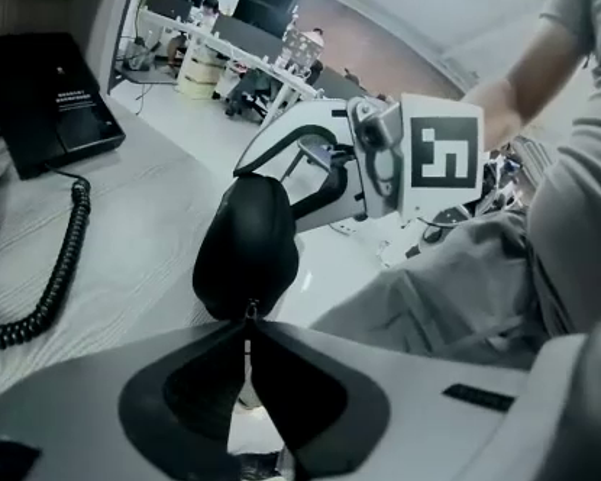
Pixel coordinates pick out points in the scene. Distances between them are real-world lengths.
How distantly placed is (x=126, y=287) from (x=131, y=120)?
0.854 ft

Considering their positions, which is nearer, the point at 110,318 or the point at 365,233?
the point at 110,318

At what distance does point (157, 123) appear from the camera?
57.71 inches

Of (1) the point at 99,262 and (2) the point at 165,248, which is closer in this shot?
(1) the point at 99,262

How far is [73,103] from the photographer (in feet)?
0.385

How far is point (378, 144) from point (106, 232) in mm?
229

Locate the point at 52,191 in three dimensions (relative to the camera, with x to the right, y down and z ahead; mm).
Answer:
(-211, -37, 109)

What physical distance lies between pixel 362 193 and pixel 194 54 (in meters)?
2.779

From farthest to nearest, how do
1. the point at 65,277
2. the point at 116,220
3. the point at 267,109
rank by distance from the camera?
1. the point at 267,109
2. the point at 116,220
3. the point at 65,277

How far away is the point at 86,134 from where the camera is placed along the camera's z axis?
0.131m

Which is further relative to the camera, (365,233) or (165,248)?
(365,233)

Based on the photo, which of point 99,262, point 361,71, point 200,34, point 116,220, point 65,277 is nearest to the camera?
point 65,277

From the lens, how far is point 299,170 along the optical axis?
7.730 feet

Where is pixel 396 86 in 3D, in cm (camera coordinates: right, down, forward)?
(210.8, -301.9, 380.0)

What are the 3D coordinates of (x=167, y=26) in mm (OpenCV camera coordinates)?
(-1401, -2505, 1491)

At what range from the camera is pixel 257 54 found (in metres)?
1.606

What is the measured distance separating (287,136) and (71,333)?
215mm

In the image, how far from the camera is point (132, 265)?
0.136 metres

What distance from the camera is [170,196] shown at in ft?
0.650

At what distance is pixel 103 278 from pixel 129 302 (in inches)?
1.06

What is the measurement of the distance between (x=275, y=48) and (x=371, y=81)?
3.191 meters

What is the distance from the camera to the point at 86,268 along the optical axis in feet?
0.360

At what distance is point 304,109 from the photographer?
16.1 cm
